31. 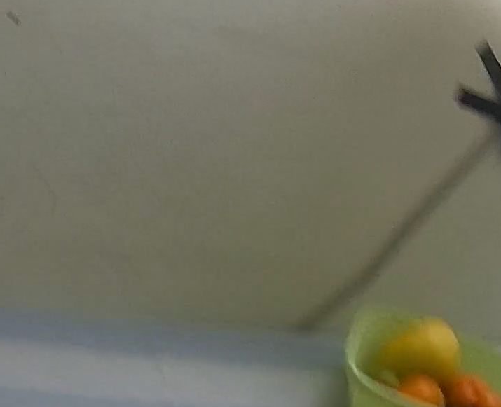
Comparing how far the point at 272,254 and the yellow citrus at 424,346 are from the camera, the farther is the point at 272,254.
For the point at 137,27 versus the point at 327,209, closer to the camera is the point at 137,27.
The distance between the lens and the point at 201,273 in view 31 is 17.1 inches.
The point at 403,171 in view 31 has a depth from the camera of 18.7 inches.
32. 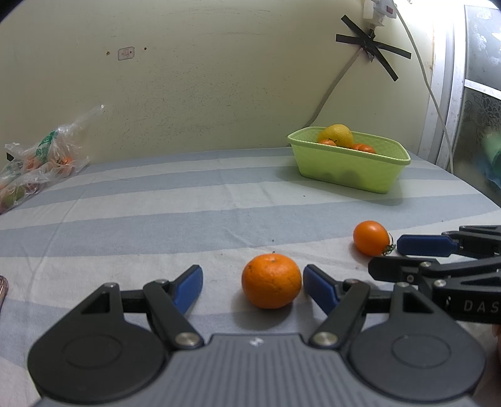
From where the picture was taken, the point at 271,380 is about 1.7 inches away.
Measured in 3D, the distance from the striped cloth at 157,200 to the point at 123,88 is 10.9 inches.
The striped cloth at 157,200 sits 10.3 inches from the camera.
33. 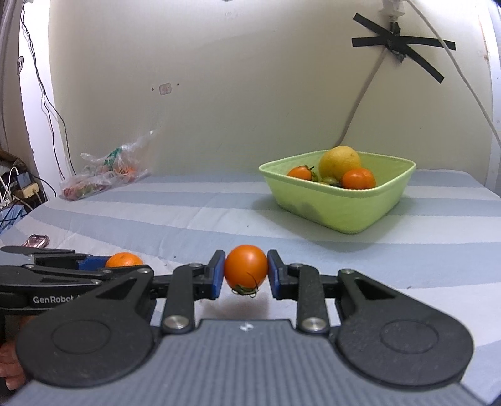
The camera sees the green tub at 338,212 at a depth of 8.5 inches.
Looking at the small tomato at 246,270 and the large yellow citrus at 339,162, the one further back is the large yellow citrus.
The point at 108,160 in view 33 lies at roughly 21.9 inches from the camera.
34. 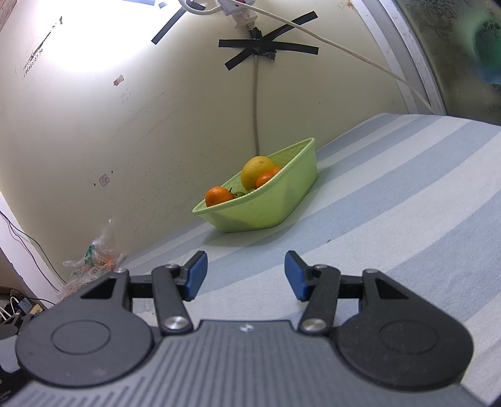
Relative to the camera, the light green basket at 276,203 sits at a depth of 10.5 inches.
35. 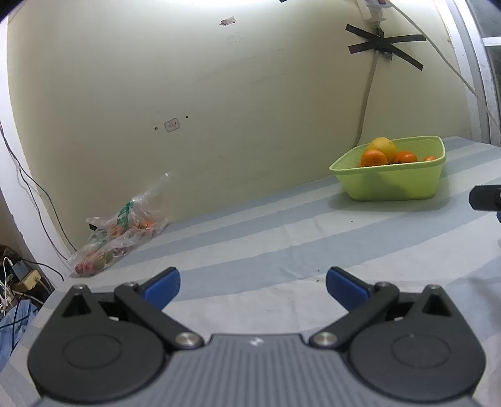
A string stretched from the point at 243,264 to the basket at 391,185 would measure 8.5 inches.
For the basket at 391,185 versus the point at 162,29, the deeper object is the point at 162,29.
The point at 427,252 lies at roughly 6.9 inches from the camera.
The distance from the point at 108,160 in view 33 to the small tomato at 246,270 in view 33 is 23.2 inches.
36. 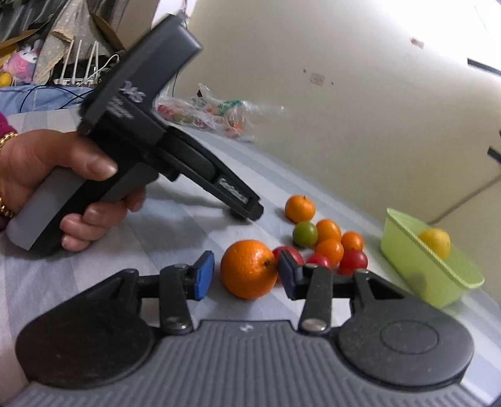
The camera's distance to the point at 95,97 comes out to 3.8 inches.
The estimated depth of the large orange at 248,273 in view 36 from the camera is 5.1 inches.
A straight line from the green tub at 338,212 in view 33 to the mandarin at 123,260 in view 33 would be 8.0 inches long.
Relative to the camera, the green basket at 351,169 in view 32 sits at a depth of 11.0 inches.
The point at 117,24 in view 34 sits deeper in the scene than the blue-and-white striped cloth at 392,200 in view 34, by 7.9 inches.
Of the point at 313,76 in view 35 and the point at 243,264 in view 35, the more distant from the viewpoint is the point at 313,76 in view 35.
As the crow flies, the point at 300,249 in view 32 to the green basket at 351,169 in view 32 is 5.8 inches.
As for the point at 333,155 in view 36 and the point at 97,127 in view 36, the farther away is the point at 333,155 in view 36.
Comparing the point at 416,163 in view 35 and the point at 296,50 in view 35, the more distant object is the point at 296,50 in view 35.
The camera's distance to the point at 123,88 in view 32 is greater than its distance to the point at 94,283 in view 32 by 7.6 inches.
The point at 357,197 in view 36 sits 18.6 inches from the camera.
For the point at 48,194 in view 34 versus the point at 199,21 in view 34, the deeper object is the point at 48,194 in view 34.
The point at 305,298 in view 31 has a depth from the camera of 18.8 inches.
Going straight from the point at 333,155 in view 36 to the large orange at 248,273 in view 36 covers 17.2 inches.
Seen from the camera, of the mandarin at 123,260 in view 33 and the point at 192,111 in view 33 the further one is the point at 192,111 in view 33.
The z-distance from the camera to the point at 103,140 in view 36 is 5.0 inches.
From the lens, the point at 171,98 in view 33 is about 19.4 inches away.
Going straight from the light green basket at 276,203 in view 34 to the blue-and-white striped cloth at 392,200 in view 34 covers 5.1 inches.
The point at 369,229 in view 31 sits 18.9 inches from the camera.
